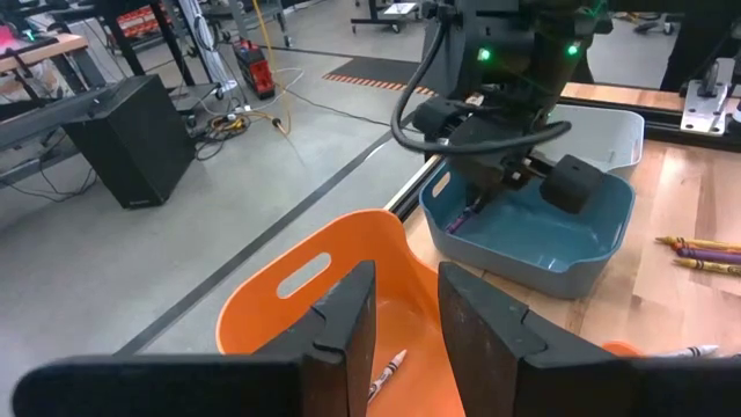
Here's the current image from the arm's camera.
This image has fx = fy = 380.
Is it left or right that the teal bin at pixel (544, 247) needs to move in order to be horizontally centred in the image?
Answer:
left
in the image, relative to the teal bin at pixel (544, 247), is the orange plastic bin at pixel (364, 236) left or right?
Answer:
left
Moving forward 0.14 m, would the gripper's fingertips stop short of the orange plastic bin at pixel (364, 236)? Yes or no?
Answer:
yes
